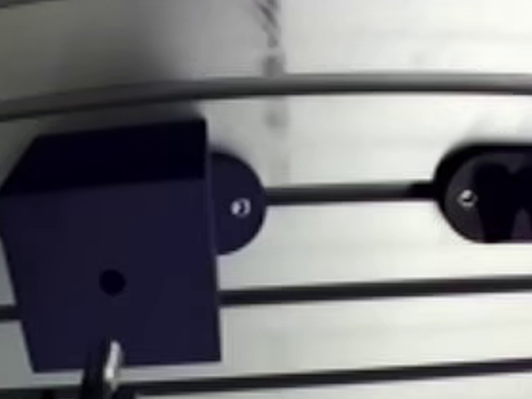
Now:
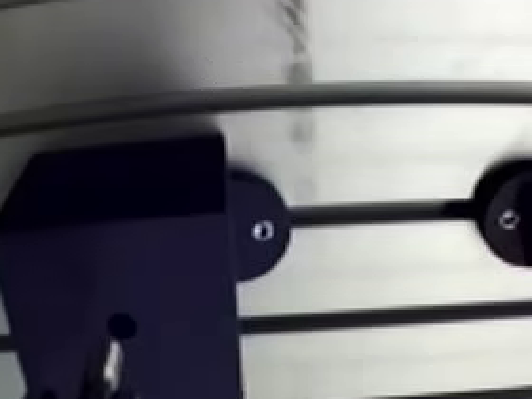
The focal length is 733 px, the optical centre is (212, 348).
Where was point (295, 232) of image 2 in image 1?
[270, 210]
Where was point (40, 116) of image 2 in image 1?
[42, 104]
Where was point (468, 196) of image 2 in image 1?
[429, 177]
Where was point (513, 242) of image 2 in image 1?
[473, 220]
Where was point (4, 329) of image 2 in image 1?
[10, 300]
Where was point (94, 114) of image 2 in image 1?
[90, 102]
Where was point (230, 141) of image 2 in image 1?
[211, 126]
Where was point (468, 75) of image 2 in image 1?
[427, 66]
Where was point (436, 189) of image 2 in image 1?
[399, 170]
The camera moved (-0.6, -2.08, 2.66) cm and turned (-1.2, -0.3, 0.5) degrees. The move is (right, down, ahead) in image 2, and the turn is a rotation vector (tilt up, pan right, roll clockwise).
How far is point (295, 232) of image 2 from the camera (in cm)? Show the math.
Same point in image 1: (270, 210)
Lens distortion: small
With the camera's turn undone = (270, 210) rotated by (1.2, 0.3, -0.5) degrees = (273, 193)
Disparity in y = 193 − 232 = -39 px
Pixels from centre = 193 − 348 = -155 px
Depth = (focal length × move down − pixels from centre × move ahead) / disparity = (733 × (-2.08) − (-155) × 2.66) / (-39) = (-1524.64 − (-412.3)) / (-39) = -1112.34 / (-39) = 28.5 cm
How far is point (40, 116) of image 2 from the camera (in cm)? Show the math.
Same point in image 1: (42, 104)
Lens distortion: too large to triangulate
Depth by eye ≈ 26.7 cm
